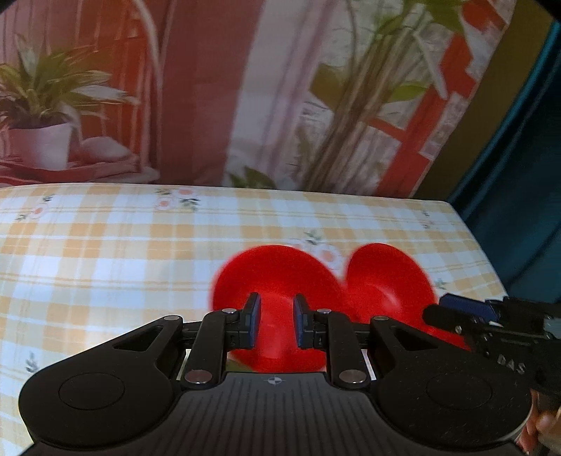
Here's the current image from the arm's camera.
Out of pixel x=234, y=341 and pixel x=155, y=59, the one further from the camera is pixel x=155, y=59.
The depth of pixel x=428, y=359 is 2.4 inches.
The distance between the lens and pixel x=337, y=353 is 2.8 inches.
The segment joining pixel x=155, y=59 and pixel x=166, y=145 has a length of 5.7 inches.
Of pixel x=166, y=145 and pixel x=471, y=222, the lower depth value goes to pixel x=166, y=145.
